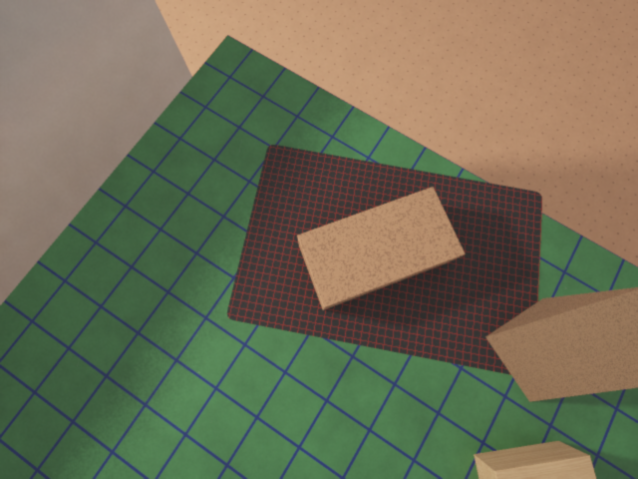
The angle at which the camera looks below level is 77°.
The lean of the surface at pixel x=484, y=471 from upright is 0°.
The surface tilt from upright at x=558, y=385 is 32°.
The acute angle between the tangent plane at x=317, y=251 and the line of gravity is 90°.
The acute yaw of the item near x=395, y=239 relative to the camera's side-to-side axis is 21°.
